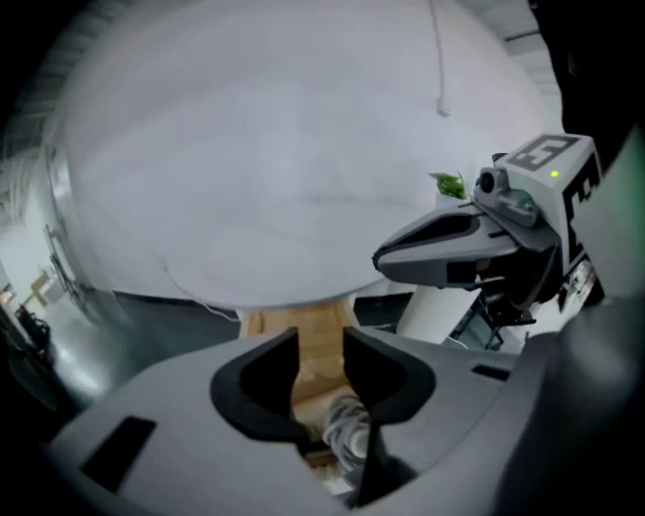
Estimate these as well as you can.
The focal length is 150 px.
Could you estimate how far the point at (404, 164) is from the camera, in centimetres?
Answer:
66.7 cm or so.
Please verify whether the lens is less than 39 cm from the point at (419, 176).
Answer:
No
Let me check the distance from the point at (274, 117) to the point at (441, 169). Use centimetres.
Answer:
It's about 92.7 cm.
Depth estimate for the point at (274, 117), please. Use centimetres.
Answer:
54.8 cm from the camera.
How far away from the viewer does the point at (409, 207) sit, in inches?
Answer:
Roughly 29.9 in.
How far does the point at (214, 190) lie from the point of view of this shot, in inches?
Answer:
I'd estimate 27.1 in.
